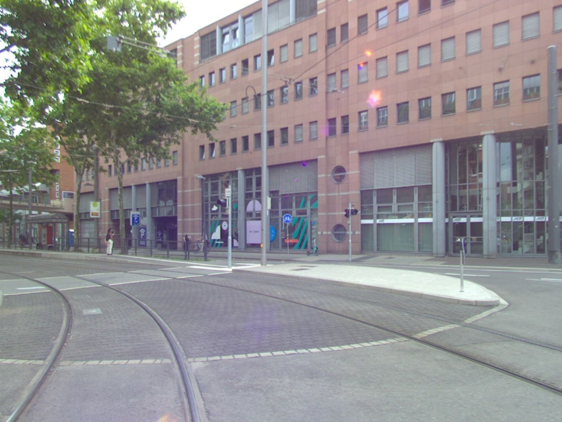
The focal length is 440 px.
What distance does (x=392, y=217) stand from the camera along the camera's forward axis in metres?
29.0

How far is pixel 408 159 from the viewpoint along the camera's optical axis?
27.9 meters

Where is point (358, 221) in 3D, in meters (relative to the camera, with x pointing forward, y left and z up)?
(29.76, -5.22, -0.71)

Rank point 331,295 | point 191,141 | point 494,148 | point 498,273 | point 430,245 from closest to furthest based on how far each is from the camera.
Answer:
point 331,295 → point 498,273 → point 494,148 → point 430,245 → point 191,141

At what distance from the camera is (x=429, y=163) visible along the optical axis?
27077 millimetres

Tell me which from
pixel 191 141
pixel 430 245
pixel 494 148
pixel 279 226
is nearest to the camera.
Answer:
pixel 494 148

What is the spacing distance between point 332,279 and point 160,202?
3445 cm

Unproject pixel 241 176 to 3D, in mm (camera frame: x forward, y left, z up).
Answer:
(36954, 3395, 2860)

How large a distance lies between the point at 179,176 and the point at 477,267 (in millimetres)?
29778

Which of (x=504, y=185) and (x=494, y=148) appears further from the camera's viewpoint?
(x=504, y=185)

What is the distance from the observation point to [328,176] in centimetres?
3156

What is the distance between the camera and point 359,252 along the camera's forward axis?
97.6ft

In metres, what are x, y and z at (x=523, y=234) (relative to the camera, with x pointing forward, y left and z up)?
(28.63, -15.48, -1.49)

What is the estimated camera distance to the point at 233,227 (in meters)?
38.2

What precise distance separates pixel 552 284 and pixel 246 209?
27.0 meters

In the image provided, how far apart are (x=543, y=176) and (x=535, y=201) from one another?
142cm

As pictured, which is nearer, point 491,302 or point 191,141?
point 491,302

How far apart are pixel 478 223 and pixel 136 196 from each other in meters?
34.1

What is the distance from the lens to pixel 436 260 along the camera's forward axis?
23605 mm

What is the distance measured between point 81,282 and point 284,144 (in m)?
22.2

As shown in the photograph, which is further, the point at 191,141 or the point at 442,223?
the point at 191,141

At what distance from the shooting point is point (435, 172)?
2664 centimetres

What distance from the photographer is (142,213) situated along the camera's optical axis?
46805 mm
